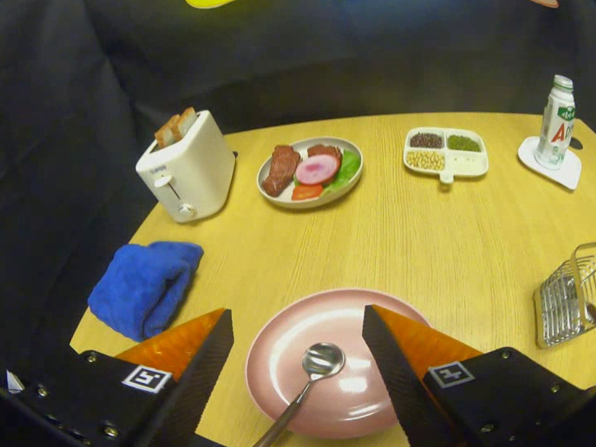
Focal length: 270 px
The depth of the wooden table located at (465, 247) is 30 centimetres.
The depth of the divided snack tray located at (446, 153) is 42 centimetres.
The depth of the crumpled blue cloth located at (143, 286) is 31 centimetres.
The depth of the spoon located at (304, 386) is 23 centimetres.
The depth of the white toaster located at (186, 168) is 41 centimetres.
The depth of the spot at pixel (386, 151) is 50 centimetres.
